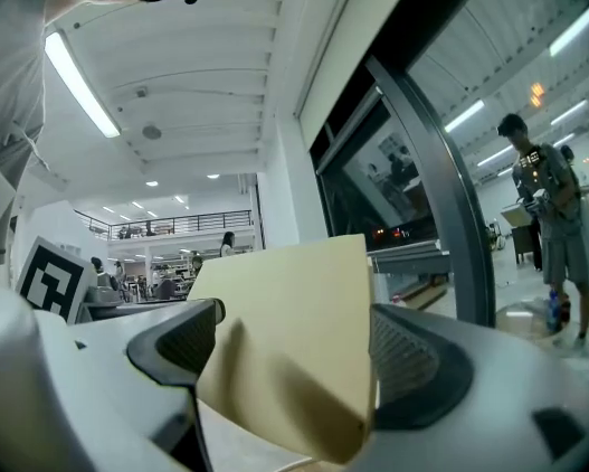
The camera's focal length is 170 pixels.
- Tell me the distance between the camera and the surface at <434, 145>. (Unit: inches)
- about 17.4 in
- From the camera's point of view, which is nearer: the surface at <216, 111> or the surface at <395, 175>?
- the surface at <395, 175>
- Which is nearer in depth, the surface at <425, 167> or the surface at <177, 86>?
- the surface at <425, 167>
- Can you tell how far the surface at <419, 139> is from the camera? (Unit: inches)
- about 19.1 in
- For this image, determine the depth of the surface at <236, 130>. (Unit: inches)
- about 72.8 in
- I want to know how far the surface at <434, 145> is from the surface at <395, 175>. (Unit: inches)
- about 10.1 in
